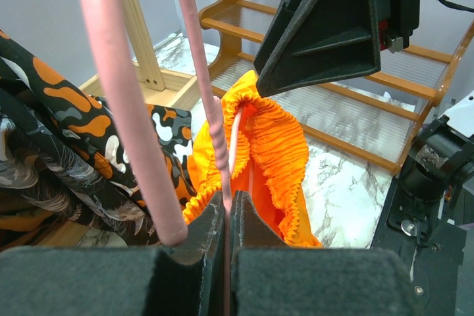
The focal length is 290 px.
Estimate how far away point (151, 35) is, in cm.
85.1
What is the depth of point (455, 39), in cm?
53.9
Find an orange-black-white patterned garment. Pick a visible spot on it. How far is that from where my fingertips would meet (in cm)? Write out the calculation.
Where the fingertips would meet: at (233, 197), depth ~ 14.9 cm
Orange-black-white patterned garment: at (45, 153), depth ~ 21.8 cm
Ahead = object depth - fingertip depth = 21.8 - 14.9 = 6.9 cm
Right of the fingertips ~ -14.8 cm
Down from the fingertips ~ -2.5 cm
Distance = sqrt(ahead**2 + right**2 + down**2) = sqrt(6.9**2 + (-14.8)**2 + (-2.5)**2) = 16.5 cm
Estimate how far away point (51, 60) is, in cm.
61.0
